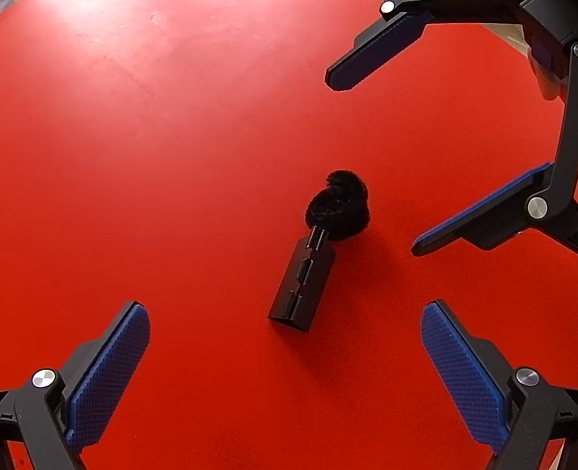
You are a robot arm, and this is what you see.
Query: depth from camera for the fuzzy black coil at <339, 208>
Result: 0.153 meters
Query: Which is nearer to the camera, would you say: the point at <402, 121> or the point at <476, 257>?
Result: The point at <476, 257>
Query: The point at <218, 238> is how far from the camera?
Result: 0.165 meters
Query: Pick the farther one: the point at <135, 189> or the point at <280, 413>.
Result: The point at <135, 189>
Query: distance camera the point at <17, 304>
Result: 0.141 meters
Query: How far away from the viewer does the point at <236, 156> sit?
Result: 0.184 meters
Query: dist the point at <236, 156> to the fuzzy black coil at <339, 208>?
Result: 0.068 meters
